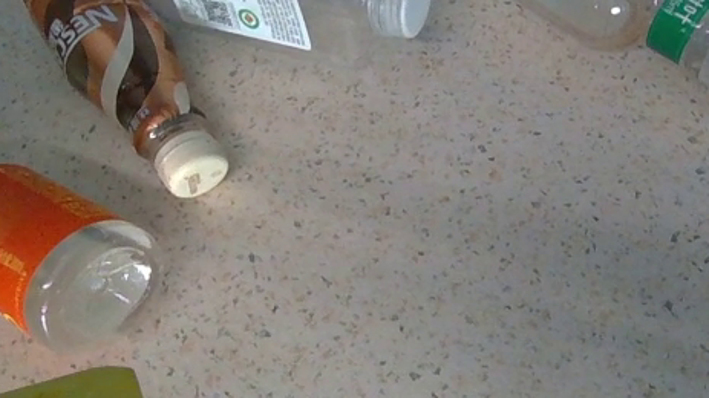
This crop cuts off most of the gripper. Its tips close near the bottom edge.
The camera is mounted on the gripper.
How far does the hand need to go straight ahead to be even with the brown bottle at (x=104, y=43) (cm)?

22.4

Quick one: lateral offset from the jaws to the brown bottle at (x=104, y=43) (cm)? Use signs: + is right.

-16.3

